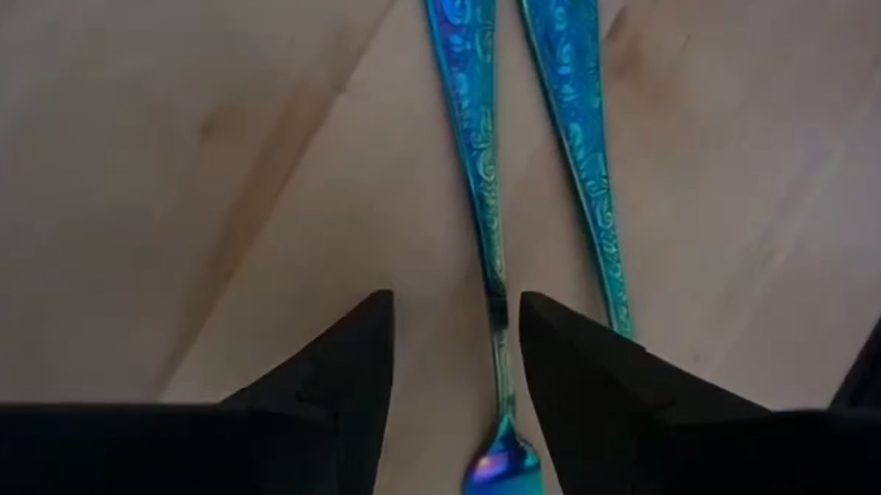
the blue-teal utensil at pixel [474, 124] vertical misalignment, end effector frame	Up 4 centimeters.
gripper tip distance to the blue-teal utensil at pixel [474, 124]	4 centimeters.
